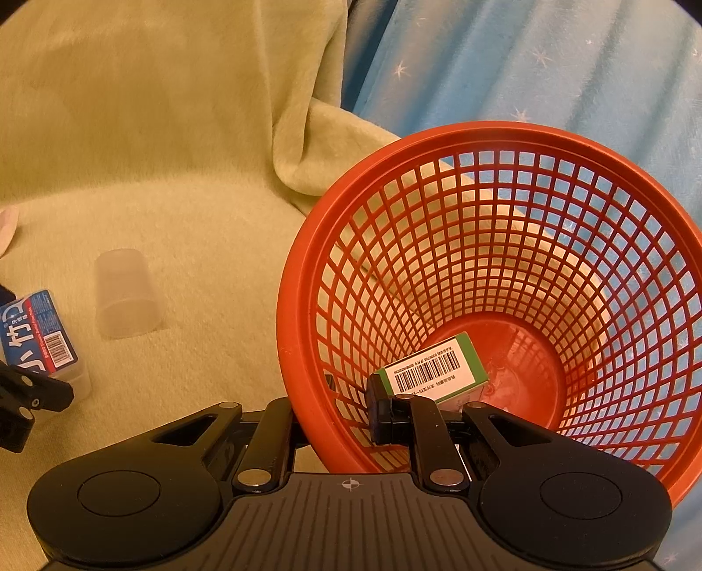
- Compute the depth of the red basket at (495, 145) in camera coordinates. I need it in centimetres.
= 15.4
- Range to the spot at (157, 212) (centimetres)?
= 44.7
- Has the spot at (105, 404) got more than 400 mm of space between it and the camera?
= nope
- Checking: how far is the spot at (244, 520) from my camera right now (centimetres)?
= 5.0
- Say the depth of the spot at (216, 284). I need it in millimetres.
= 412
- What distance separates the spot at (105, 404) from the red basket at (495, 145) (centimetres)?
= 35.9
